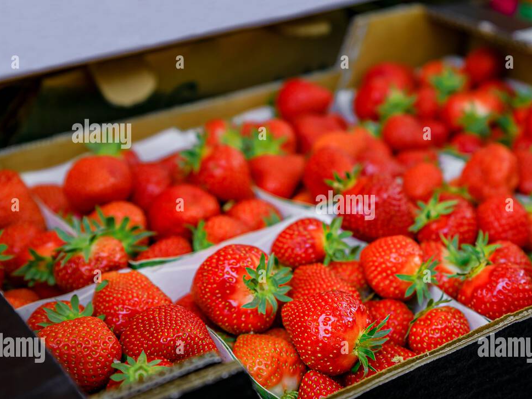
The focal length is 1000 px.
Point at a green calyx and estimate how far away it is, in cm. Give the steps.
Location: (67, 312)
Opposite edges: (38, 323), (92, 307)
Size in the image = sqrt((92 - 38)^2 + (323 - 307)^2) = 56 px
Physical size ≈ 2.5 cm
Depth = focal length * physical size / size in the image = 1000 * 2.5 / 56 = 44.6 cm
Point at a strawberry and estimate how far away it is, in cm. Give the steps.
Location: (332, 332)
Opposite edges: (283, 310), (378, 349)
Size in the image = sqrt((378 - 283)^2 + (349 - 310)^2) = 103 px
Physical size ≈ 4.6 cm
Depth = focal length * physical size / size in the image = 1000 * 4.6 / 103 = 44.7 cm
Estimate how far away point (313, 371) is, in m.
0.455
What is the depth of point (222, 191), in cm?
57.5
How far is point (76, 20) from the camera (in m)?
0.593
